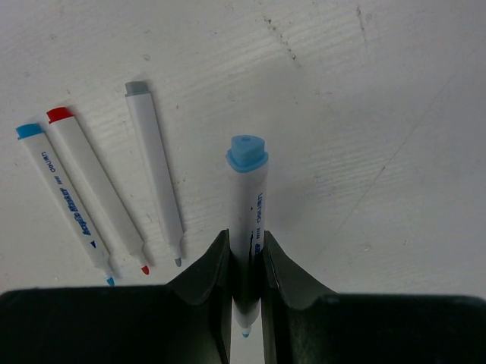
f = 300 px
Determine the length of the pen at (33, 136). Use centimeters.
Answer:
10.6
